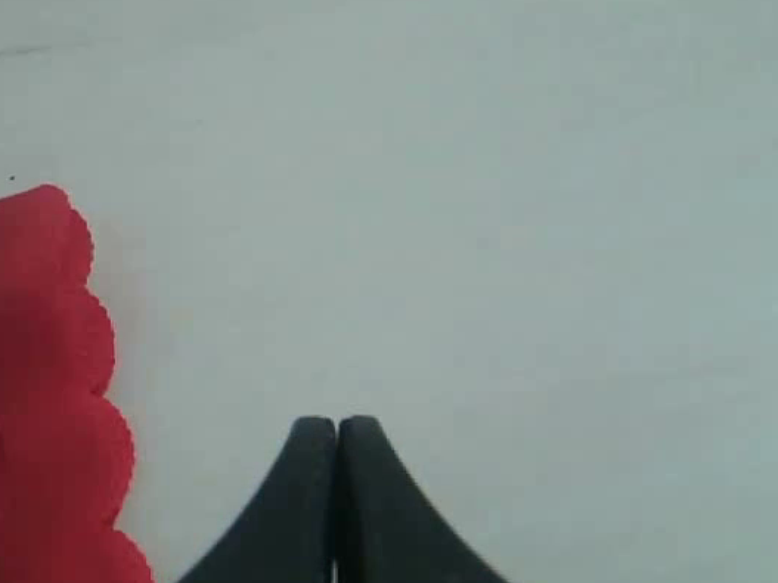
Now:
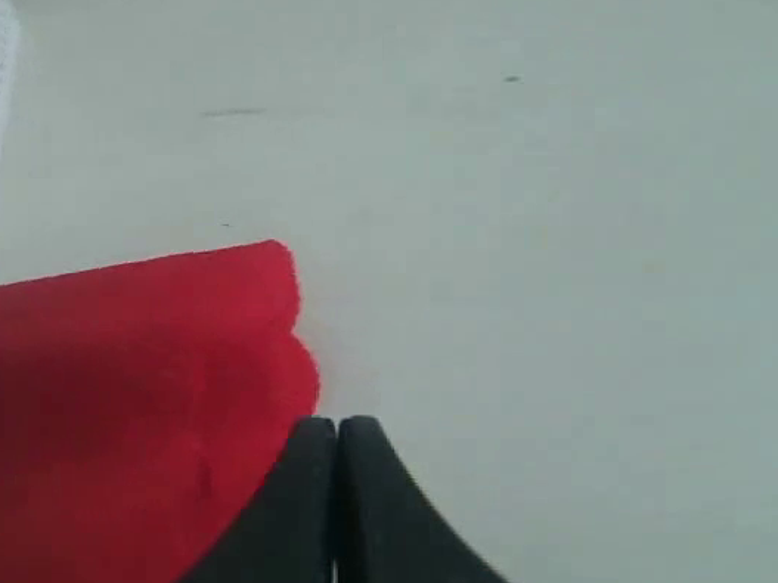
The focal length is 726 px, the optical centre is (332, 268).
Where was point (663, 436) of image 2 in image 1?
[463, 329]
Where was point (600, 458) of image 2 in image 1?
[405, 360]
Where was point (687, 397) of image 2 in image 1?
[483, 289]
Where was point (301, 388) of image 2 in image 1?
[96, 343]
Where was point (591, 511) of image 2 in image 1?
[398, 413]
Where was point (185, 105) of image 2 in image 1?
out of view
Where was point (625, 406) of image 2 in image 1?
[426, 307]
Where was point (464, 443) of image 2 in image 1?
[274, 368]
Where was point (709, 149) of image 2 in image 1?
[495, 44]
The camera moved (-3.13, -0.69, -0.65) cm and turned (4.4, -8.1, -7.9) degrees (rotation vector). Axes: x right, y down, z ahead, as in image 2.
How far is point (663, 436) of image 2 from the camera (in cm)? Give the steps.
Same point in image 1: (463, 329)
Lens distortion: small
Corrected for the turn = (463, 329) rotated by (-4.4, 8.1, 7.9) degrees = (560, 414)
Shift in x = 560 − 663 = -103 px
Pixels from centre = 560 − 332 = 228 px
Depth = (focal length × move right − pixels from centre × move ahead) / shift = (726 × (-3.13) − 228 × (-0.65)) / (-103) = (-2272.38 − (-148.2)) / (-103) = -2124.18 / (-103) = 20.6 cm
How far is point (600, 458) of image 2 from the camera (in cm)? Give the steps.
Same point in image 1: (405, 360)
Lens distortion: small
Corrected for the turn = (405, 360) rotated by (-4.4, 8.1, 7.9) degrees = (494, 437)
Shift in x = 494 − 600 = -106 px
Pixels from centre = 494 − 332 = 162 px
Depth = (focal length × move right − pixels from centre × move ahead) / shift = (726 × (-3.13) − 162 × (-0.65)) / (-106) = (-2272.38 − (-105.3)) / (-106) = -2167.08 / (-106) = 20.4 cm
